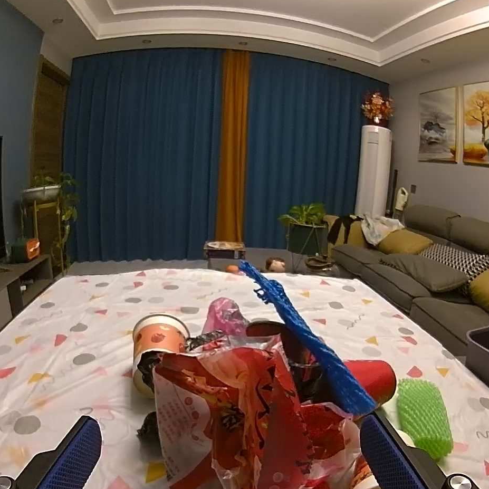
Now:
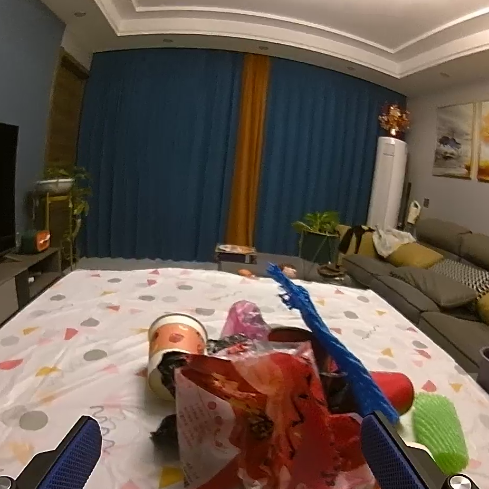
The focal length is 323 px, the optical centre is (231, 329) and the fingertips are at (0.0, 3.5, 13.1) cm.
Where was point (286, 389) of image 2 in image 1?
[252, 382]
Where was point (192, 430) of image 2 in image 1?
[171, 425]
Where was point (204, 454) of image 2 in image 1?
[184, 448]
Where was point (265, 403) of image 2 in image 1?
[237, 396]
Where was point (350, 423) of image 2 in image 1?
[324, 413]
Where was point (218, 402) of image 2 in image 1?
[193, 397]
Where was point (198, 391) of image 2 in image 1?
[174, 388]
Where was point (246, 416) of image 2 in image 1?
[218, 410]
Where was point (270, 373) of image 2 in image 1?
[236, 367]
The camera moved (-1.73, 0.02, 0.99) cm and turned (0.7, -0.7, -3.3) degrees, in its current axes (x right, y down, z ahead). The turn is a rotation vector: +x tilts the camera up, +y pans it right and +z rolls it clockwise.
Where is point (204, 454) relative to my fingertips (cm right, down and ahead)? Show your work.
Same point in image 1: (184, 448)
Lens distortion: too large to triangulate
Depth ≈ 19.0 cm
Right of the camera ≈ -1.7 cm
Down from the camera ≈ 7.8 cm
From the fingertips = (right, down, depth) - fingertips = (-1.7, 7.8, 19.0) - (0.0, 3.5, 13.1) = (-1.7, 4.3, 5.9) cm
Between the fingers? no
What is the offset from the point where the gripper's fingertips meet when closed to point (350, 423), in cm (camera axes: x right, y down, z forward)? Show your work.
Same point in image 1: (324, 413)
Lens distortion: too large to triangulate
Depth ≈ 20.8 cm
Right of the camera ≈ 8.2 cm
Down from the camera ≈ 6.6 cm
From the fingertips = (right, down, depth) - fingertips = (8.2, 6.6, 20.8) - (0.0, 3.5, 13.1) = (8.2, 3.1, 7.7) cm
Between the fingers? no
